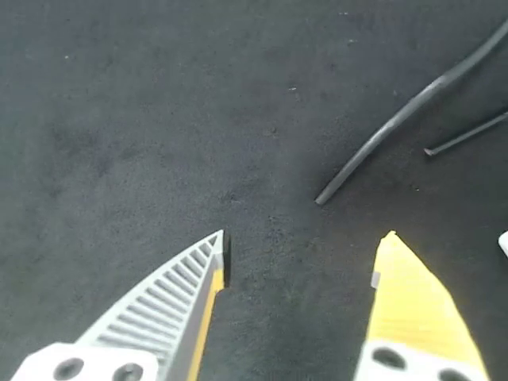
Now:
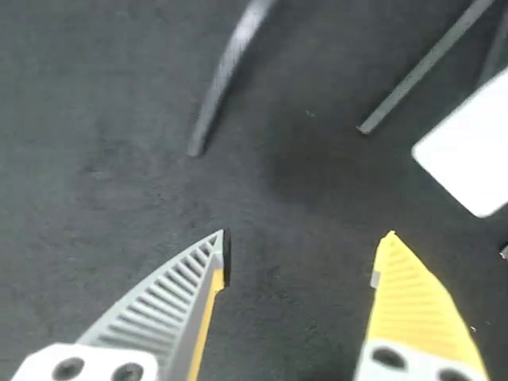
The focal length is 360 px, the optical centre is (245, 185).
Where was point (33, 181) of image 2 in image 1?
[180, 197]
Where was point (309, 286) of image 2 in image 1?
hidden
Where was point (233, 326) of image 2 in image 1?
[308, 358]
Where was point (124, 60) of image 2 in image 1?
[285, 120]
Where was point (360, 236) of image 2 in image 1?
hidden
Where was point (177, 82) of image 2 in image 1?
[321, 144]
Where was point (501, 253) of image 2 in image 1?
out of view
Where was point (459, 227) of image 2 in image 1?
out of view
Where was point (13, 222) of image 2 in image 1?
[150, 227]
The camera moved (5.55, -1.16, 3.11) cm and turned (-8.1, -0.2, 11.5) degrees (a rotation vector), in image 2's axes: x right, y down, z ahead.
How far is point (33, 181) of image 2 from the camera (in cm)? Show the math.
In image 1: (180, 197)
Lens distortion: small
With the camera's turn undone = (180, 197) rotated by (8.1, 0.2, -11.5) degrees = (180, 159)
Parallax in x = 180 - 33 = 147 px
Pixels from centre = 180 - 245 = -65 px
Depth = (focal length × move right - pixels from centre × move ahead) / parallax = (360 × 5.55 - (-65) × 3.11) / 147 = (1998 - (-202.15)) / 147 = 2200.15 / 147 = 15.0 cm
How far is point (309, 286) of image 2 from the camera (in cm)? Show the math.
In image 1: hidden, so can't triangulate
Depth by eye ≈ 16.5 cm
